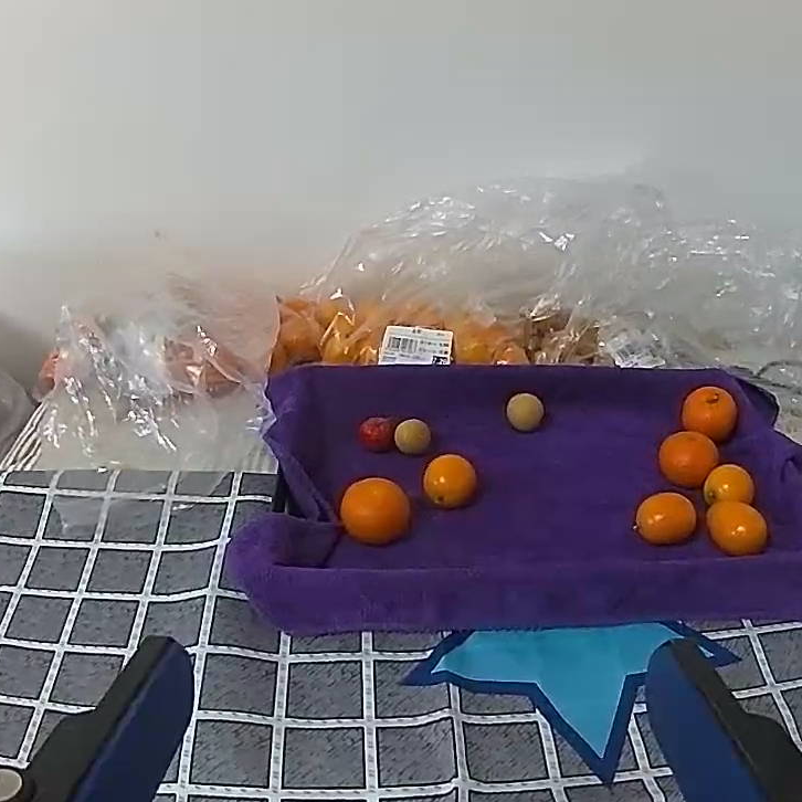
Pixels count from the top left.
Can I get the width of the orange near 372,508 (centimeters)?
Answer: 4.0 centimeters
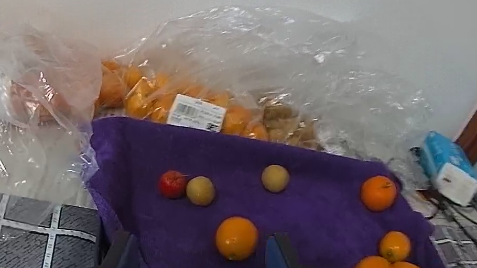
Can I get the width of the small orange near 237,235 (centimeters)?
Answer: 3.1 centimeters
